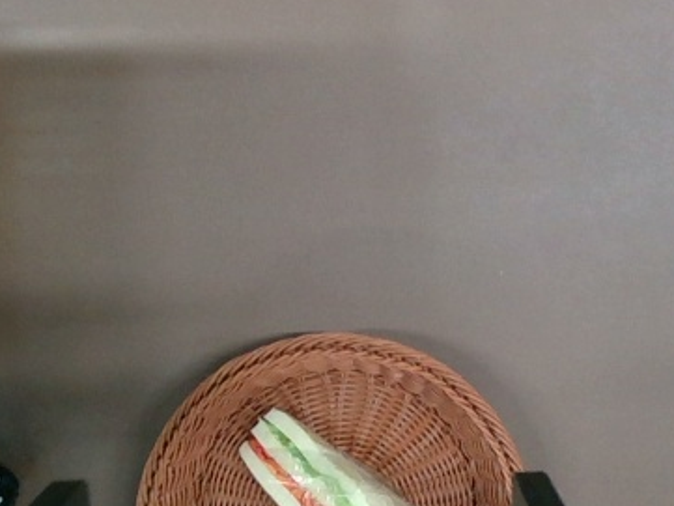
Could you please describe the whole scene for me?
A round, reddish-brown woven basket sits on a plain grey surface, with a wrapped sandwich showing white, green and red layers inside it. Dark gripper parts are visible at the lower left and lower right edges. The rest of the surface is empty, with some soft shadows on the left.
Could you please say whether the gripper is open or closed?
The gripper appears to be open, with its dark fingers far apart.
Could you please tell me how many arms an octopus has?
Eight arms
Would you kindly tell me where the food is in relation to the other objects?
The sandwich is in the woven basket.
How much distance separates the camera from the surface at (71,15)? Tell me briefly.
I'd estimate 0.575 m.
